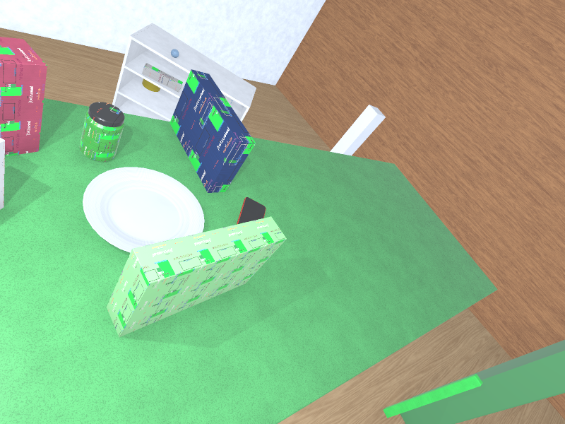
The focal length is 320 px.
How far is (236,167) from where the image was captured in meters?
0.846

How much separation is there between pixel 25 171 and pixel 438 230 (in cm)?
164.3

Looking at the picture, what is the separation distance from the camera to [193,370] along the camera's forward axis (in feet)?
1.836

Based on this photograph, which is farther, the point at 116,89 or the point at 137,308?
the point at 116,89

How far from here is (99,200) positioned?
2.178 feet

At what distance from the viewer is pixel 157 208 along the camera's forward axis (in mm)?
741

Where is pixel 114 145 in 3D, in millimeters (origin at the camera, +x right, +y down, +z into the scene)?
(-386, -151, 728)

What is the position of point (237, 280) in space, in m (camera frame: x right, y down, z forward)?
(-0.096, 0.148, 0.680)

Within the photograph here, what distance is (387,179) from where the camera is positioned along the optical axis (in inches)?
66.58

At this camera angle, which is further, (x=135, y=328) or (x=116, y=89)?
(x=116, y=89)

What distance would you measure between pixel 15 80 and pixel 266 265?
613 mm

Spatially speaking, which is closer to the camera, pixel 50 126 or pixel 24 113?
pixel 24 113

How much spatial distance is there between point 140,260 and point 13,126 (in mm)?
411

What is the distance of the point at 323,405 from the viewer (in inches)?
65.93

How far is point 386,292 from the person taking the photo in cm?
102.6

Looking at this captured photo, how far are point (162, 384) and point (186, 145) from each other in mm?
630

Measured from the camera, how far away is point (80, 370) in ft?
1.558
